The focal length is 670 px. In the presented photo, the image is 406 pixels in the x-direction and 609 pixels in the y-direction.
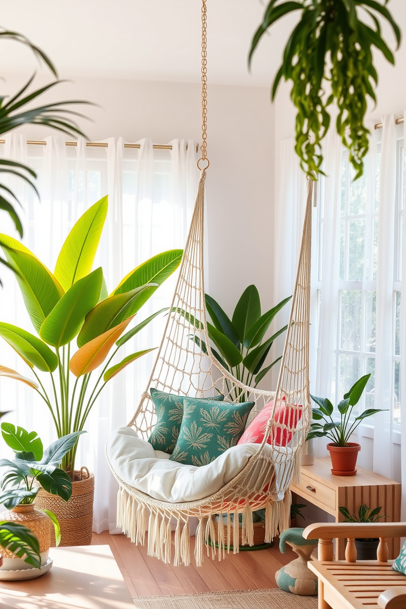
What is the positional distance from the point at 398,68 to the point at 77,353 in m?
2.18

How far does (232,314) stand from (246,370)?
39cm

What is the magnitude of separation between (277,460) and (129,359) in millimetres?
1253

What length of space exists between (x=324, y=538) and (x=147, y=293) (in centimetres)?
161

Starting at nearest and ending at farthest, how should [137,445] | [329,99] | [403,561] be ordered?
[329,99] → [403,561] → [137,445]

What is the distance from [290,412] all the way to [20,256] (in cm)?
146

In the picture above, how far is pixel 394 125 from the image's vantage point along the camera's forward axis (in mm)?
3401

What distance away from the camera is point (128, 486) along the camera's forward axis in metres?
2.79

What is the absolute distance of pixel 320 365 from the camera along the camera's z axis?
380 centimetres

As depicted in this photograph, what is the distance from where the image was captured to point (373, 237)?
11.7ft

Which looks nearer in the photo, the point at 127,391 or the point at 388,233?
the point at 388,233

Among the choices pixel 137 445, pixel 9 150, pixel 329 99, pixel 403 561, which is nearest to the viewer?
pixel 329 99

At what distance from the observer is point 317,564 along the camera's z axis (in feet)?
8.02

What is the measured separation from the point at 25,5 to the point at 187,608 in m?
2.85

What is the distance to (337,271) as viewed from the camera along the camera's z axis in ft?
12.3

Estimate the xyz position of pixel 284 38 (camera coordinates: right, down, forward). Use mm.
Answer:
(423, -1377, 3509)

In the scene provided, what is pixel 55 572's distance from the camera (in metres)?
2.27

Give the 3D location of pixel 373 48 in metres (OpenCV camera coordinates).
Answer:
(0.88, -1.32, 3.49)

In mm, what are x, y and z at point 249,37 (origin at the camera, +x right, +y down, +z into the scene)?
(244, -1401, 3563)

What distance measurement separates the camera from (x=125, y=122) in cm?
430

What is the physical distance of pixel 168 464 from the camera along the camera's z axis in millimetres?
2900

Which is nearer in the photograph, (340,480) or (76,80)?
(340,480)
